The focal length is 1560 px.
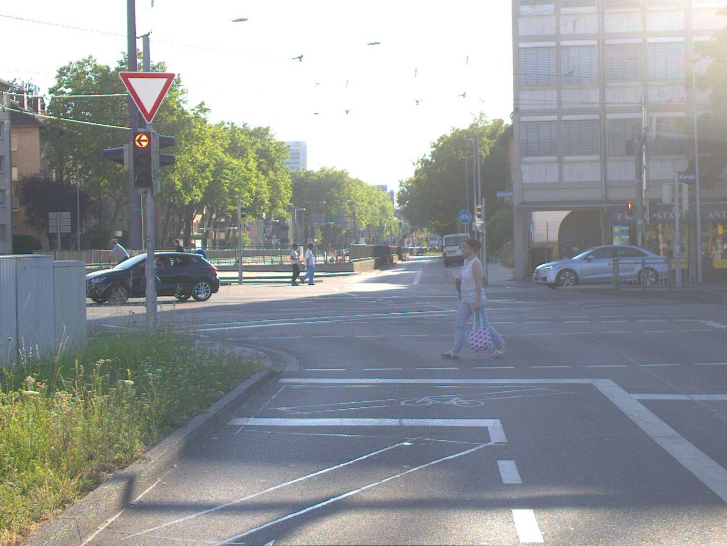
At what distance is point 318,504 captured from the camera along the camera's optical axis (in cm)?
929

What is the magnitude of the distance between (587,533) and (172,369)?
23.3 feet

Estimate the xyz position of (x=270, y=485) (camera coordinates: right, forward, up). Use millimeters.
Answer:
(-606, 10162, -1373)

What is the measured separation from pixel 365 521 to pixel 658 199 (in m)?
52.3

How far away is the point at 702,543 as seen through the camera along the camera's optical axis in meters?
8.14

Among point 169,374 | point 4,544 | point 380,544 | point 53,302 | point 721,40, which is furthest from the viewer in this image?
point 721,40

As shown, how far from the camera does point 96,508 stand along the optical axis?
27.4 feet

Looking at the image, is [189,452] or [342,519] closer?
[342,519]

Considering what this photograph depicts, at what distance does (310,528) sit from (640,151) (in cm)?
5822

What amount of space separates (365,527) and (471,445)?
362 centimetres

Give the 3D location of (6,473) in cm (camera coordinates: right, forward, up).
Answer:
(-209, 914, -117)

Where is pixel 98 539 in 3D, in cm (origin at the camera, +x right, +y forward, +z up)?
(-136, 801, -136)

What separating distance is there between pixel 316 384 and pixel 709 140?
149 feet

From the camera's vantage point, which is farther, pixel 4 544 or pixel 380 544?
pixel 380 544

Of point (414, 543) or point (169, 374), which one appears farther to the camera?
point (169, 374)

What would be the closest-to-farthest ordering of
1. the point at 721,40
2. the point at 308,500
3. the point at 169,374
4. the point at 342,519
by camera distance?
the point at 342,519
the point at 308,500
the point at 169,374
the point at 721,40

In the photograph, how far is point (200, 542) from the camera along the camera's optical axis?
26.7ft

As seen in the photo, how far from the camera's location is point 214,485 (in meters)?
9.99

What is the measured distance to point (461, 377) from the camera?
58.9ft

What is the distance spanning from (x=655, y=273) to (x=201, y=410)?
35.1m

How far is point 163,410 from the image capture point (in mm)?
11142

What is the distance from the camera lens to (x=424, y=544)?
8.04 m

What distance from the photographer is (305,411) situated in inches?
568
